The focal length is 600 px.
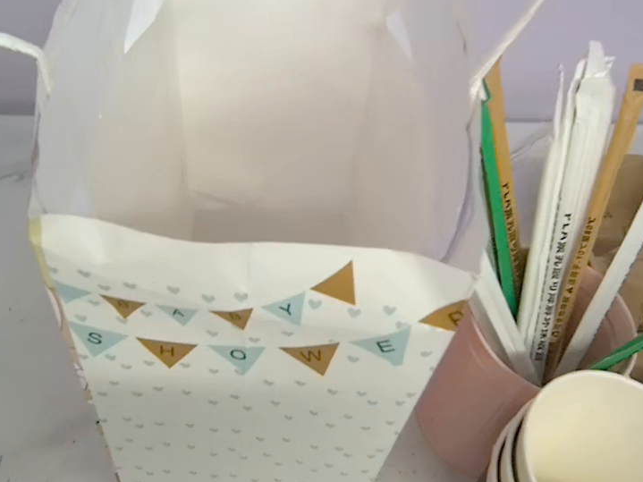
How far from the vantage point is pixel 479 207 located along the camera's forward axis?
0.170 m

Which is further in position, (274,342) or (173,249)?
(274,342)

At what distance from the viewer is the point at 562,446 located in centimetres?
31.3

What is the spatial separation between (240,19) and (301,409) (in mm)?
209

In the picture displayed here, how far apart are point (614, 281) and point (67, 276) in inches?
11.83

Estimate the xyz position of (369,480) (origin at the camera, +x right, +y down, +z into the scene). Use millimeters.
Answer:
(19, 93, 244)

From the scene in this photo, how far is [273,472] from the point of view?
0.813 ft

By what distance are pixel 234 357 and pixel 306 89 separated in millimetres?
212

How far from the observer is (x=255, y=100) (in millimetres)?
364

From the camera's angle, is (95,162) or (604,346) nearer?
(95,162)

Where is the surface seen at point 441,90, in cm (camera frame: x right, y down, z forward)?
(4.3, -5.2, 23.2)

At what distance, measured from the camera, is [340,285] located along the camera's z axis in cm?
15.2

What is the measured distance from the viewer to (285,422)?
209mm

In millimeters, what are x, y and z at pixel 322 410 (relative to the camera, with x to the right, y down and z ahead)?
(0, 54, 199)

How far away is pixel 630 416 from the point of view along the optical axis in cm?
29.0

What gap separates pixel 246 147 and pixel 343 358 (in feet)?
0.795

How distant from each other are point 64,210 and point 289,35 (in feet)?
0.665

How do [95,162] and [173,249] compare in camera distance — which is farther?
[95,162]

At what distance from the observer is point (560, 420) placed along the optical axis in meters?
0.298

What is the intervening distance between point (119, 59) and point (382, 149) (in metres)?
0.143

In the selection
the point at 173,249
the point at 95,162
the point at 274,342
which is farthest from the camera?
the point at 95,162

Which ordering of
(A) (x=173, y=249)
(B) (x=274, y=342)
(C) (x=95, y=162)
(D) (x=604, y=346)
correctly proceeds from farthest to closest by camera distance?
(D) (x=604, y=346), (C) (x=95, y=162), (B) (x=274, y=342), (A) (x=173, y=249)

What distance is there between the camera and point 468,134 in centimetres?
18.8
